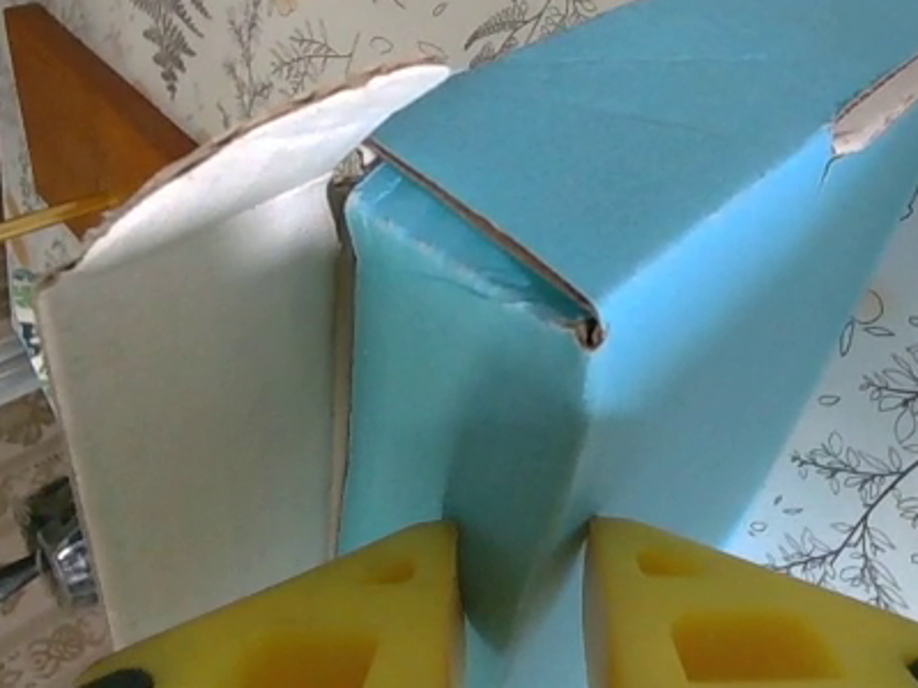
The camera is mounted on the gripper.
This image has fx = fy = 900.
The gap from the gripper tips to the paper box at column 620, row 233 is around 4 cm.
